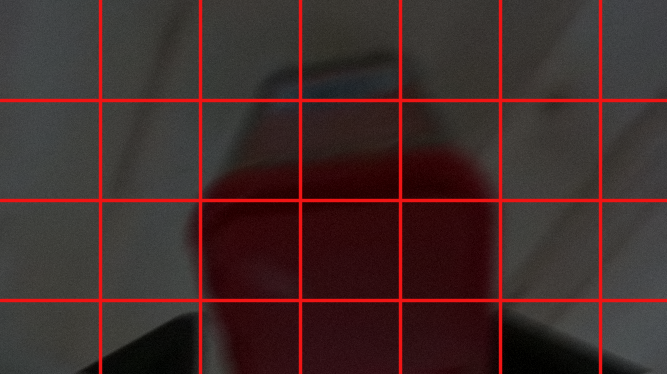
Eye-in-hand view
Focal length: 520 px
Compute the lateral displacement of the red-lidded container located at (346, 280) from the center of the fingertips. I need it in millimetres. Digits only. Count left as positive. +4
